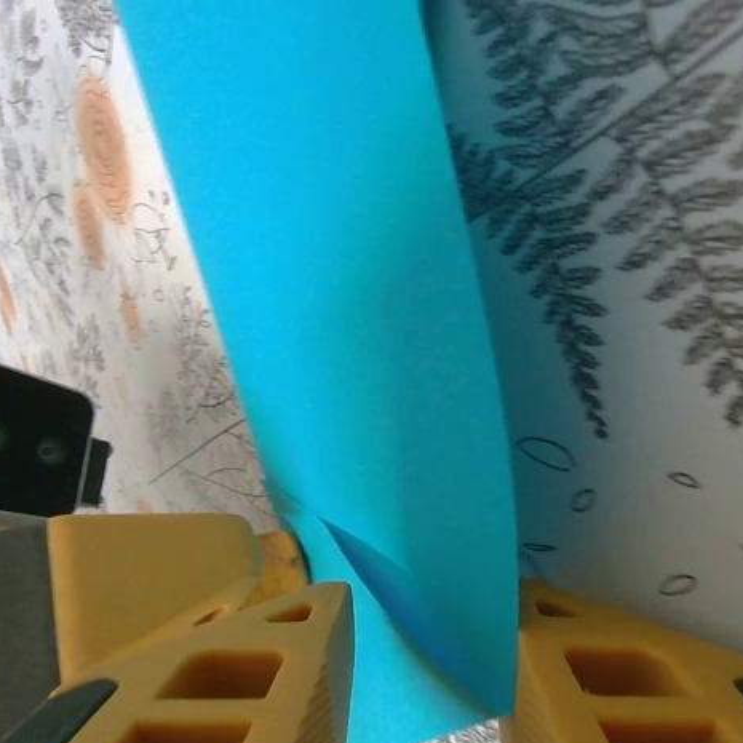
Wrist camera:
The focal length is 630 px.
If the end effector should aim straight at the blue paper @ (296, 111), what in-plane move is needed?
left by 2 centimeters; up by 7 centimeters

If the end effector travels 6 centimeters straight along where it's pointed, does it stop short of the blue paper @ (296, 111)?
no

